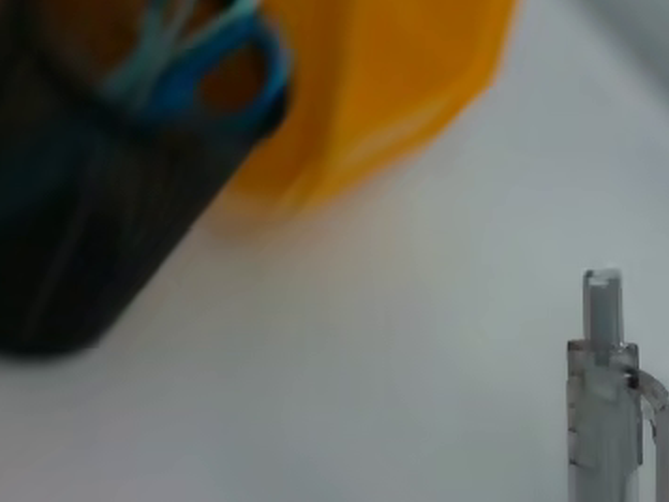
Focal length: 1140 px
range to the spot at (338, 354): 42.2 centimeters.
farther of the spot at (349, 338) and the spot at (488, 210): The spot at (488, 210).
the spot at (158, 431) depth (from camera): 35.4 centimeters.
